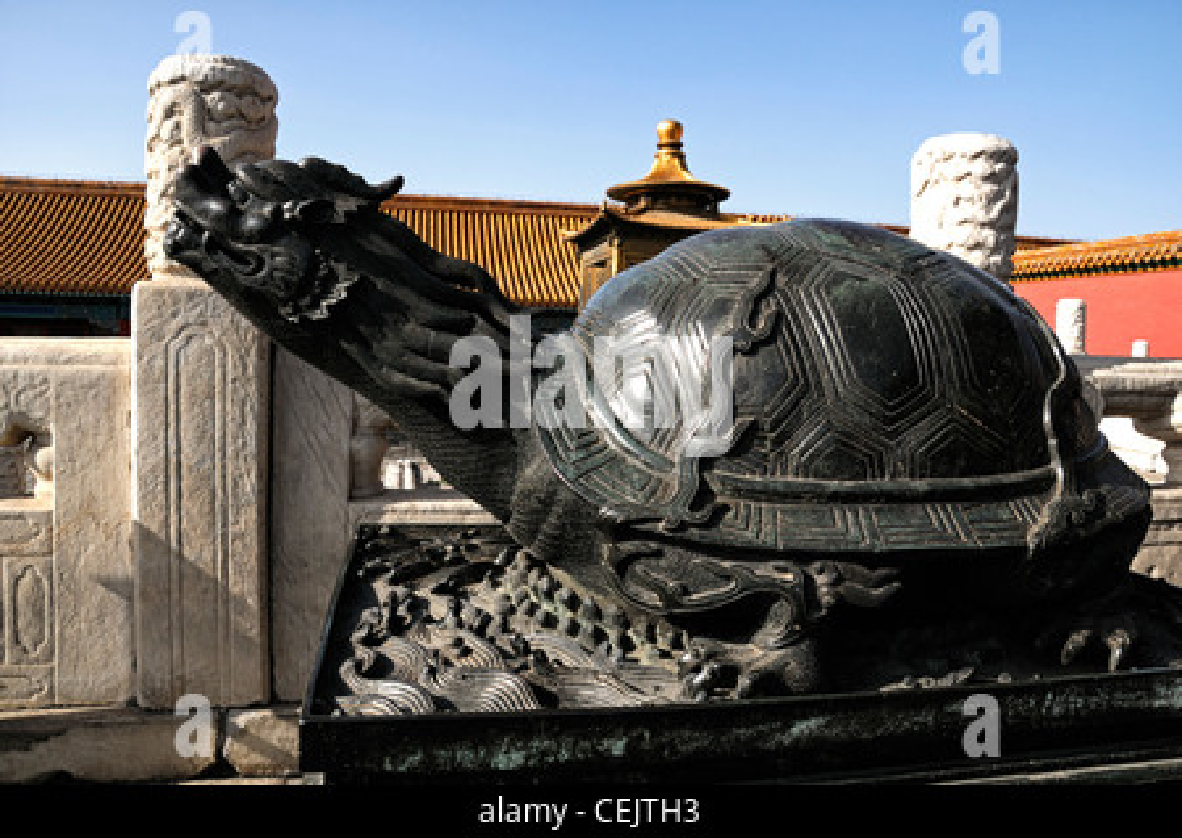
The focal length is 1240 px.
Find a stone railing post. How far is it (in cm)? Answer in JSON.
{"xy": [200, 413], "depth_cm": 312.5}
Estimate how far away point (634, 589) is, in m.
1.913
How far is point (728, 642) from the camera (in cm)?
191.1
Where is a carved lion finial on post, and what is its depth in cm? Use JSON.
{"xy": [195, 124], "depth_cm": 321.2}
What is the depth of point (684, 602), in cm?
185.9
